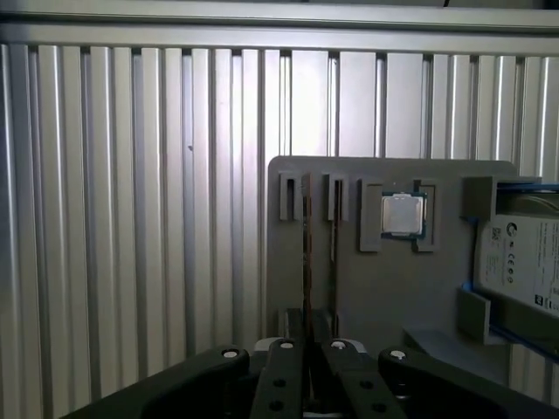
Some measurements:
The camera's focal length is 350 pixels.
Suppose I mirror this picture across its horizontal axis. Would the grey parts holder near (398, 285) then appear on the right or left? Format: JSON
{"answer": "right"}
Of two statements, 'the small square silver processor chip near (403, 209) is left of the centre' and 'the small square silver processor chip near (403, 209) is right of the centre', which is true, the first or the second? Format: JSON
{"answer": "the second"}
